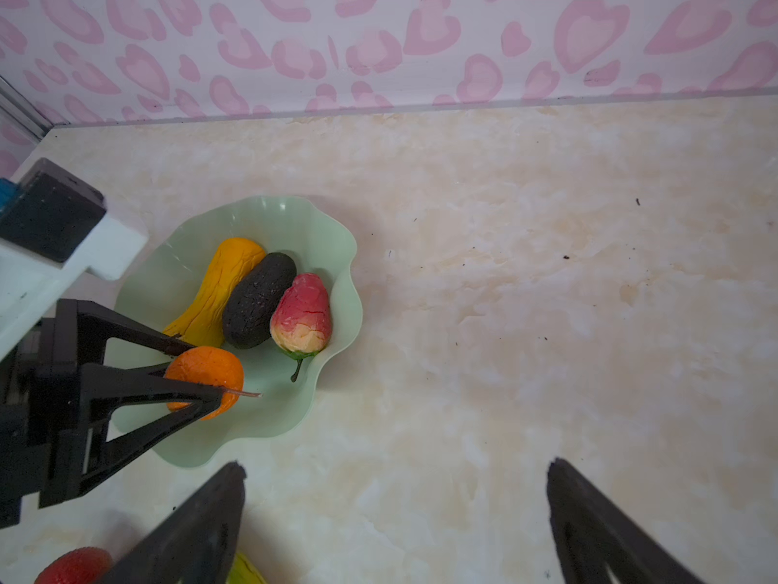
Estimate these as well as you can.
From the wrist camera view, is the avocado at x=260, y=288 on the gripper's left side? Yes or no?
yes
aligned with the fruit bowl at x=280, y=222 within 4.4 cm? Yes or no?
no
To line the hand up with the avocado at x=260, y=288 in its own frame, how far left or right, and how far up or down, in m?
left: 0.114 m, then down: 0.042 m
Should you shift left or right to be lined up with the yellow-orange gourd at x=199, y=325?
left
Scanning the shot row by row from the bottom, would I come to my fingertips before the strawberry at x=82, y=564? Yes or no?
no
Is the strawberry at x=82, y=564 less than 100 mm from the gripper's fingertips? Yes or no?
no
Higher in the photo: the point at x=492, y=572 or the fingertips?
the fingertips
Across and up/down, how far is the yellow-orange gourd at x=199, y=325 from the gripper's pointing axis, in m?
left: 0.169 m, then down: 0.068 m
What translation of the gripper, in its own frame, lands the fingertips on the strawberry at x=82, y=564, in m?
left: 0.218 m, then down: 0.178 m, then forward: 0.066 m
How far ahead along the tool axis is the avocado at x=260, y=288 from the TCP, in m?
0.203 m
